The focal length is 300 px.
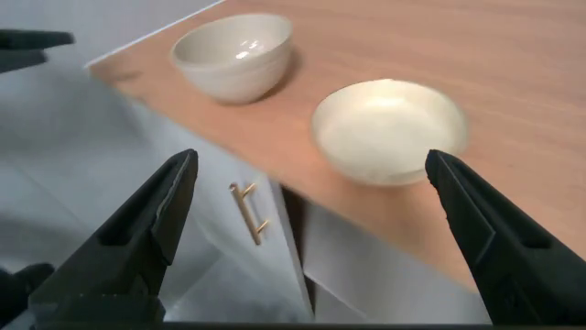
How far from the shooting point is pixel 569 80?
363 millimetres

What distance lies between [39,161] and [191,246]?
1.643 ft

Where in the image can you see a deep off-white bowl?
(236, 55)

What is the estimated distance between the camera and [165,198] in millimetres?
89

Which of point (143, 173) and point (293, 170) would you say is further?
point (143, 173)

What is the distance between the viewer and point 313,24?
579 millimetres

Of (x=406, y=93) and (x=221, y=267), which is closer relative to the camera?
(x=406, y=93)

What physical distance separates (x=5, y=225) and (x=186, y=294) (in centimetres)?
59.1

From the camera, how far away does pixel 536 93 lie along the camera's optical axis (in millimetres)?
347

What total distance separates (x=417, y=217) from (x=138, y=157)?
65.2 cm

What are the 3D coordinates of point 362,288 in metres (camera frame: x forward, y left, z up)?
(0.565, -0.132, -0.236)

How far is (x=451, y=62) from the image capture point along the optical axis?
16.43 inches

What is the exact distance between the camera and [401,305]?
0.533 metres

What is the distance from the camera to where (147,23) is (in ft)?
1.965

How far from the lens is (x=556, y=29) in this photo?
0.472 meters

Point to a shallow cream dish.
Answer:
[389,128]

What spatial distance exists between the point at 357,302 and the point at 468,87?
408mm

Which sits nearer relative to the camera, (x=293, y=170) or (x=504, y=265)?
(x=504, y=265)

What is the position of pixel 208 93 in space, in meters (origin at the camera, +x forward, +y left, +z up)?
(0.359, 0.102, 0.086)
